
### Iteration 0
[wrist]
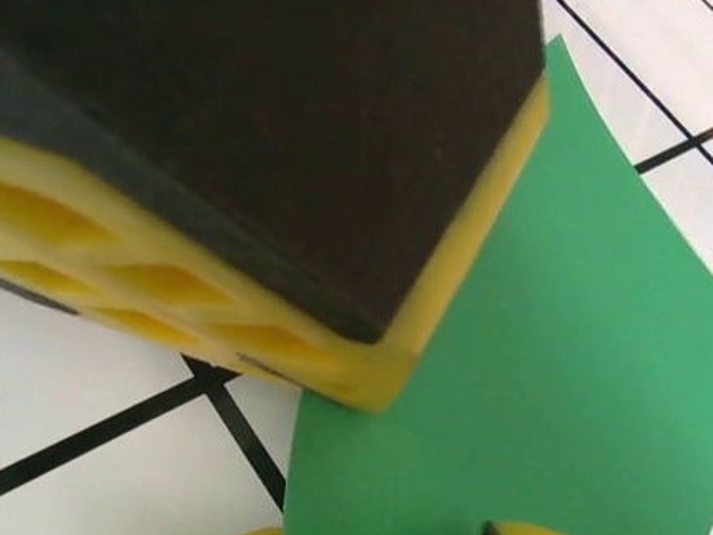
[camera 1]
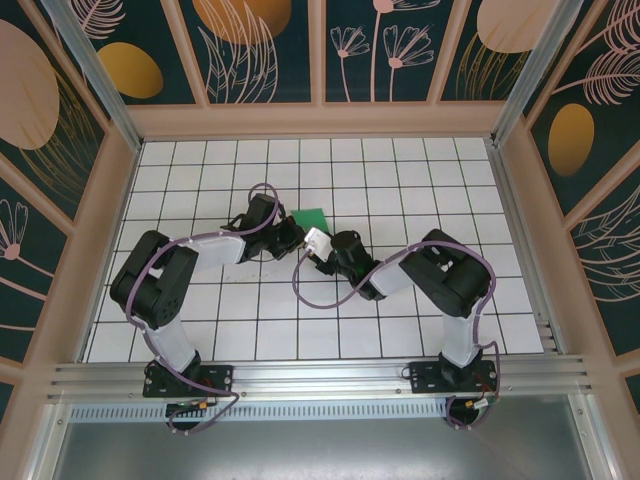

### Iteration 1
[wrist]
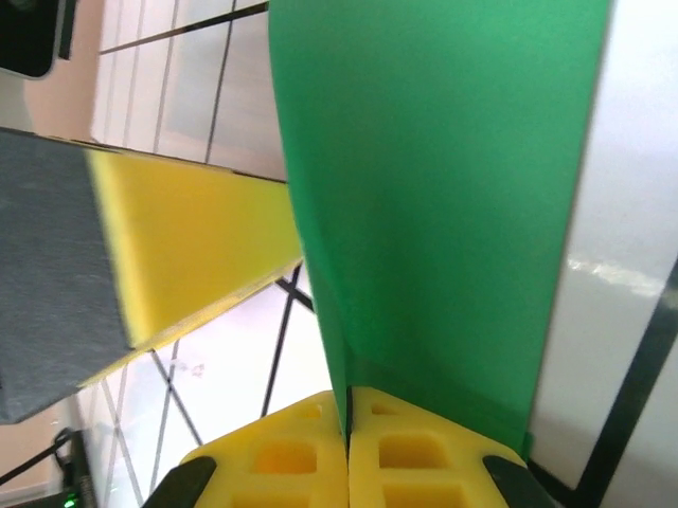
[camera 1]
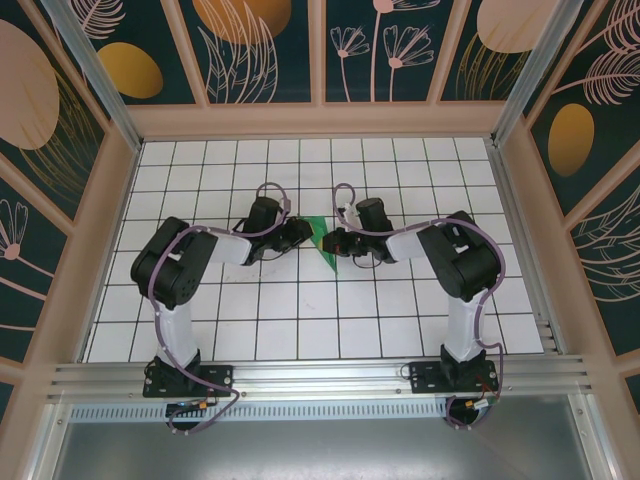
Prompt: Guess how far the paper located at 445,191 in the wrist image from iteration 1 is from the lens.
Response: 9.3 centimetres

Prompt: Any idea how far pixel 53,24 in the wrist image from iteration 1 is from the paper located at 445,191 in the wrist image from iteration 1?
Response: 11.9 centimetres

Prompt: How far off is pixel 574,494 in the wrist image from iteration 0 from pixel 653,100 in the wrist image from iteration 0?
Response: 17.5 centimetres

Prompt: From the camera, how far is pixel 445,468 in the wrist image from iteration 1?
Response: 6.5 centimetres

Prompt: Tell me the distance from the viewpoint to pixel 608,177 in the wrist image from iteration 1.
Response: 7.1 centimetres

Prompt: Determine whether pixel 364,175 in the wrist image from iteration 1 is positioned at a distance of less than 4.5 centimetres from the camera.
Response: No

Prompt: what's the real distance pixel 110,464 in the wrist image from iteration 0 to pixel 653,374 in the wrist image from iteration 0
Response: 11.5 centimetres

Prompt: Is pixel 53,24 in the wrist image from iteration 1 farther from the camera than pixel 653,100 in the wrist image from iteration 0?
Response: No

